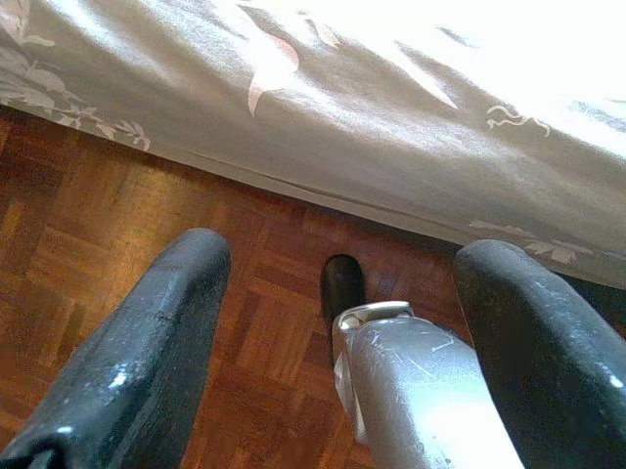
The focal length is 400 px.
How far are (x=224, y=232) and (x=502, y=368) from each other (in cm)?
63.0

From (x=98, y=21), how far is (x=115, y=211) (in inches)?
18.85

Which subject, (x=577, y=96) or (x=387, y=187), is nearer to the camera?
(x=577, y=96)

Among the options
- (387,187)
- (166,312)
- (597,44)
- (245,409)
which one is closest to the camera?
(166,312)

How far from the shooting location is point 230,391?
67.4 centimetres

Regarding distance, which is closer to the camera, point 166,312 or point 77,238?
point 166,312

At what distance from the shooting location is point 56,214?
0.702 meters

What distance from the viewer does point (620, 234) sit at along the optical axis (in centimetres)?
26.7

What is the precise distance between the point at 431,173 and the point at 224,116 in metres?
0.156

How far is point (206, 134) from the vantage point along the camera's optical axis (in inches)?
13.16

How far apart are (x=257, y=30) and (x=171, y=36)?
6.1 cm

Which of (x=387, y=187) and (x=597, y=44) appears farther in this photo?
(x=387, y=187)

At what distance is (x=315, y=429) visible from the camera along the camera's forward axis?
2.182ft

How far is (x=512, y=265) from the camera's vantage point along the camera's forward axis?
82 mm

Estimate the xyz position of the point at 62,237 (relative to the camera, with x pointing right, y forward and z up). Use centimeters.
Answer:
(-45.6, 70.0, -0.9)

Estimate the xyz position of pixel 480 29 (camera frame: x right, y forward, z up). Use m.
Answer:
(0.099, 0.233, 0.122)

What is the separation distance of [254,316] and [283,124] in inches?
18.17

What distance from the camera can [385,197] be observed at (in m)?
0.332

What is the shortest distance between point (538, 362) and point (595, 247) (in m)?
0.290

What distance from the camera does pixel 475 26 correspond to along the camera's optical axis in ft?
0.766

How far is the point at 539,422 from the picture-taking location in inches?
2.70

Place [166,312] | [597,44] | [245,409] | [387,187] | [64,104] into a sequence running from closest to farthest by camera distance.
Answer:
[166,312]
[597,44]
[387,187]
[64,104]
[245,409]

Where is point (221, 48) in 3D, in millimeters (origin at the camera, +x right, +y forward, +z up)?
(-62, 259, 122)
